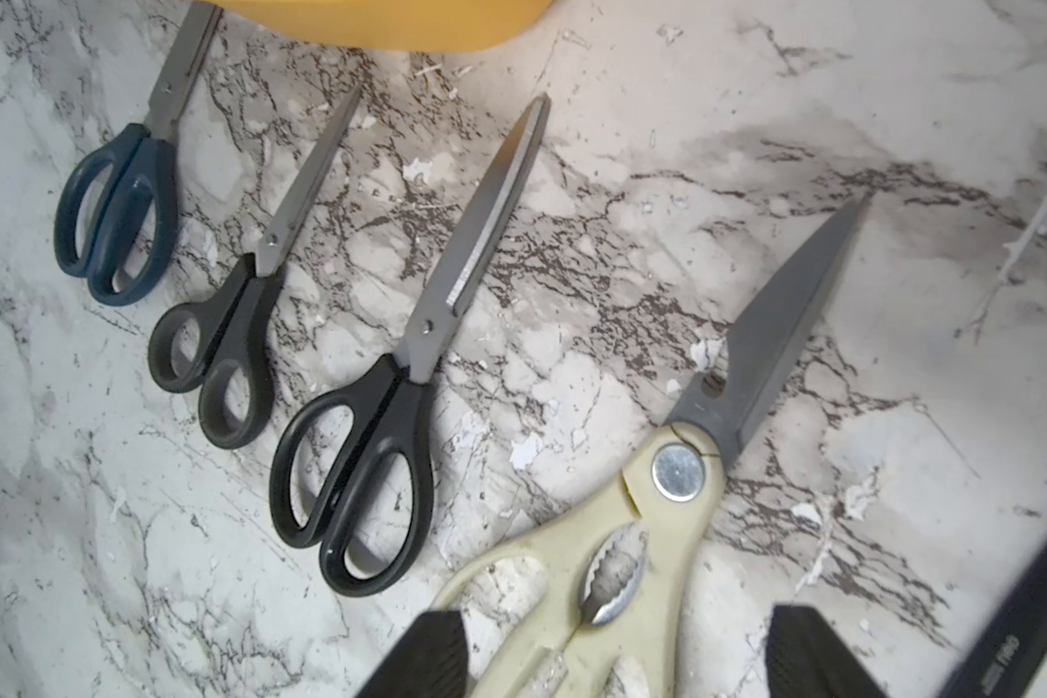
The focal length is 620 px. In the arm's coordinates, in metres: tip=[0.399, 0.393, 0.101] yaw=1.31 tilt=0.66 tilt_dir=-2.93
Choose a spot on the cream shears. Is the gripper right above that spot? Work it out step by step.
Cream shears: at (676, 471)
Going straight down, the gripper lands at: (690, 536)
Error right in the image ≈ -0.003 m
Error up in the image ≈ 0.016 m
Image right, in the arm's axes = (cos(yaw), sin(yaw)) = (cos(1.31), sin(1.31)) = (0.258, 0.966)
Image up, in the arm's axes = (-sin(yaw), cos(yaw)) = (-0.966, 0.258)
Move = error right × image right + error up × image up = -0.003 × (0.258, 0.966) + 0.016 × (-0.966, 0.258) = (-0.016, 0.001) m
New position = tip + move = (0.399, 0.393) + (-0.016, 0.001) = (0.383, 0.394) m
Length of the move = √((-0.016)² + 0.001²) = 0.016 m
Lined up (within 0.02 m)? 0.016 < 0.02, so yes
